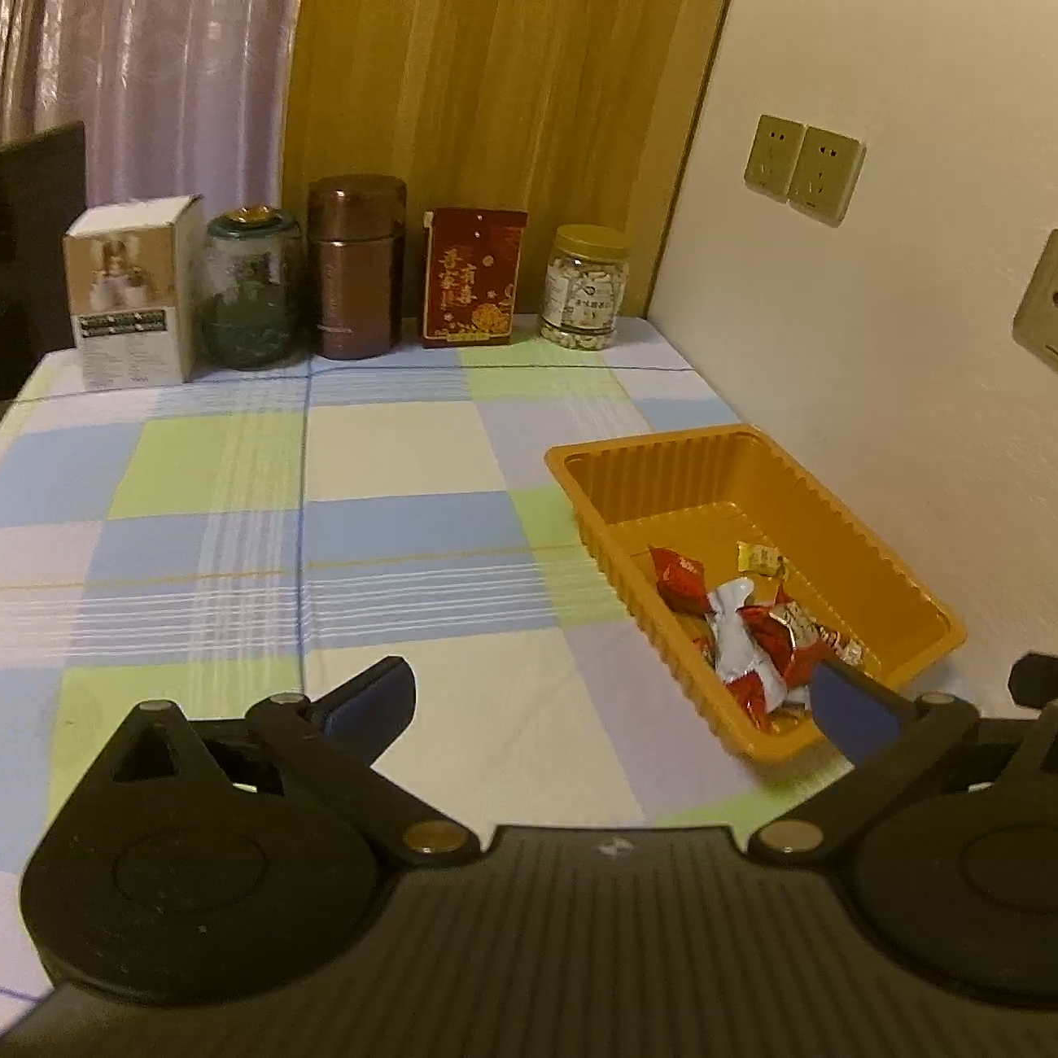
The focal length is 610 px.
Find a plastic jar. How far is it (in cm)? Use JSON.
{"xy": [591, 259], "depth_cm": 66.4}
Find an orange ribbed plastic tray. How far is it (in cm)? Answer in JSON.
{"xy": [695, 494], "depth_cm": 52.5}
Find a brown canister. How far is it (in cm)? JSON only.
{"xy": [356, 215], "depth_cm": 52.8}
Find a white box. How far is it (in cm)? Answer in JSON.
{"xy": [134, 259], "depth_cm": 41.6}
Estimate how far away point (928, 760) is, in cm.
7.2
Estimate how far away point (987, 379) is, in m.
0.391
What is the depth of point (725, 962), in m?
0.042
